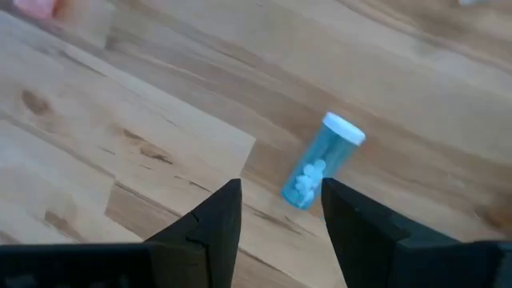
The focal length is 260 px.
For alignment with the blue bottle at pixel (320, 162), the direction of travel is right.
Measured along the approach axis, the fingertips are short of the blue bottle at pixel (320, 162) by 6 cm.
